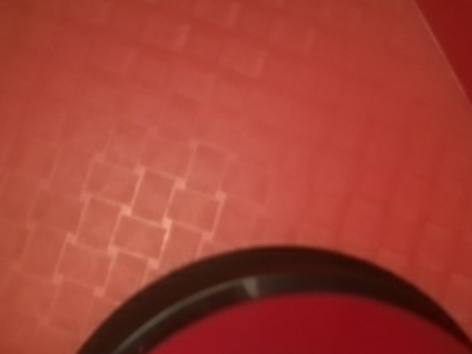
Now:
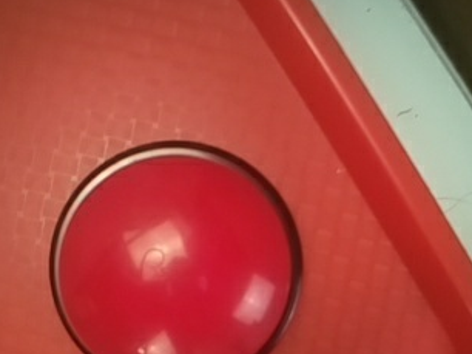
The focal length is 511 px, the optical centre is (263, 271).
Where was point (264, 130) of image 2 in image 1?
[449, 238]
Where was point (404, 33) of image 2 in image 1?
out of view
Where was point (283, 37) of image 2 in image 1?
out of view
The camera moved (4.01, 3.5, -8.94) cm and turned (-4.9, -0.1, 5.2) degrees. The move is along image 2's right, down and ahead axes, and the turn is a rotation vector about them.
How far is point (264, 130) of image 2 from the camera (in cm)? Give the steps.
In image 1: (449, 238)
Lens distortion: small
Without the rotation = (449, 238) rotated by (4.9, 0.1, -5.2) degrees = (446, 177)
Disparity in x = 446 - 264 = 182 px
Pixels from centre = 446 - 263 = 183 px
Depth = (focal length * move right - pixels from centre * move ahead) / disparity = (511 * 4.01 - 183 * (-8.94)) / 182 = (2049.11 - (-1636.02)) / 182 = 3685.13 / 182 = 20.2 cm
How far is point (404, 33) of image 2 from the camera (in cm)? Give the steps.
In image 1: out of view, so can't triangulate
Depth by eye ≈ 21.1 cm
